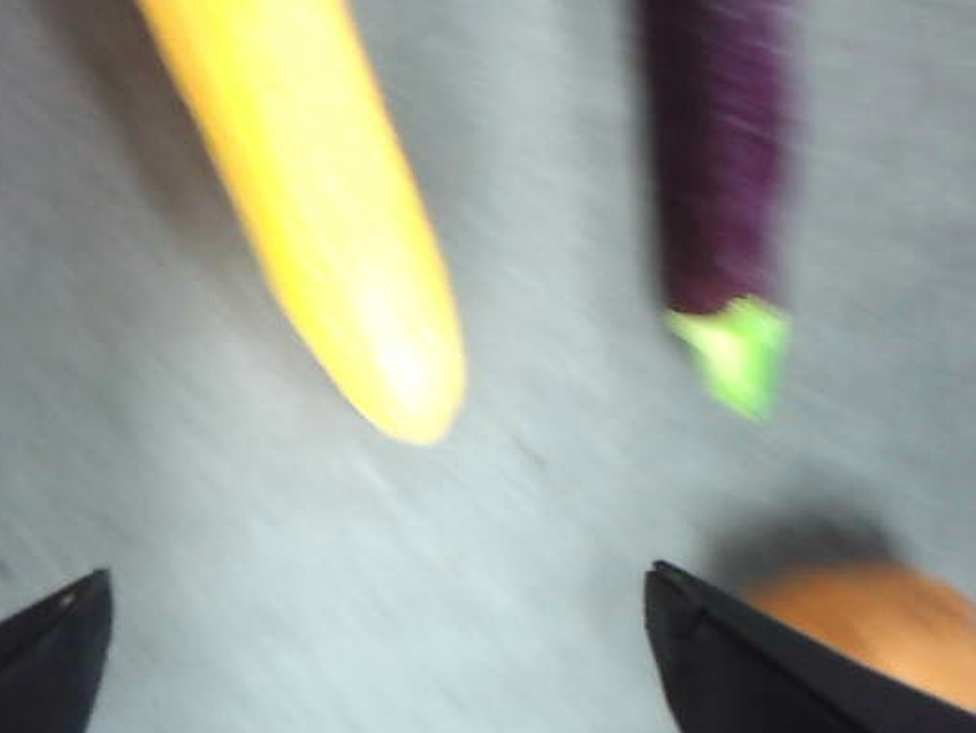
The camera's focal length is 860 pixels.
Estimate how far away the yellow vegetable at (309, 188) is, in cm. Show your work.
Actual size ~ 4.1 cm
Edges: (243, 219), (398, 147)
Size in the image = sqrt((398 - 243)**2 + (219 - 147)**2) = 171 px
Distance from the camera = focal length * actual size / size in the image = 860 * 4.1 / 171 = 20.6 cm
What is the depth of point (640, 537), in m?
0.27
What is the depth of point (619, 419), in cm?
26.7
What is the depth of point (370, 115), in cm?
20.1
